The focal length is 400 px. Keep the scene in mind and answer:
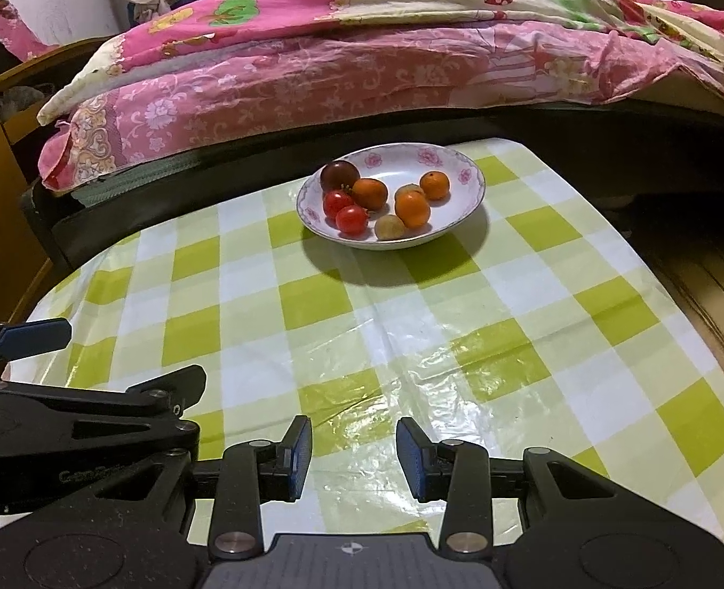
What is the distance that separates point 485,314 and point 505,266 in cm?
5.8

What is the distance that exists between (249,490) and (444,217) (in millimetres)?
336

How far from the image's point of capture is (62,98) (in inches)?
15.76

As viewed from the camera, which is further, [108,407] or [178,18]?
[178,18]

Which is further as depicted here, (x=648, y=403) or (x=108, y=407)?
(x=648, y=403)

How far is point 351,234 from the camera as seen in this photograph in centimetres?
36.9

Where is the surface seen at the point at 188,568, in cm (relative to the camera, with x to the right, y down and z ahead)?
(-2.5, 3.9, 4.3)

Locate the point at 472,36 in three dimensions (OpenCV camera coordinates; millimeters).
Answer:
(141, -332, 412)

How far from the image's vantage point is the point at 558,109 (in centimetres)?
46.4

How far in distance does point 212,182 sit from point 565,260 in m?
0.407

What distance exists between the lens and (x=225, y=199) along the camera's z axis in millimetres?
477

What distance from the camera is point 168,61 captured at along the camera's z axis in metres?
0.409

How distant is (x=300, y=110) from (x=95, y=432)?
43.0 centimetres

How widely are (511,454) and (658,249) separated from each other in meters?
0.809

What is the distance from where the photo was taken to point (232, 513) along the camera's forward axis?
6.1 cm

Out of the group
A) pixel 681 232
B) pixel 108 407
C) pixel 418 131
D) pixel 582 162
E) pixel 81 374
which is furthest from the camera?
pixel 681 232

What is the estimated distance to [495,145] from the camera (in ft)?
1.516

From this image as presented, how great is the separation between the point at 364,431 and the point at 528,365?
4.77 inches

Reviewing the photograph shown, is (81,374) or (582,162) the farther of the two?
(582,162)

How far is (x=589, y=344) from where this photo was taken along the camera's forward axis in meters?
0.253

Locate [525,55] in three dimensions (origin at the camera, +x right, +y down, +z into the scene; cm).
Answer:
(21.1, -31.4, 41.4)

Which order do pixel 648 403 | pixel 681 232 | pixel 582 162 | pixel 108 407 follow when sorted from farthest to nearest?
pixel 681 232 > pixel 582 162 > pixel 648 403 > pixel 108 407

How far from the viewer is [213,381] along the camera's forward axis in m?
0.286
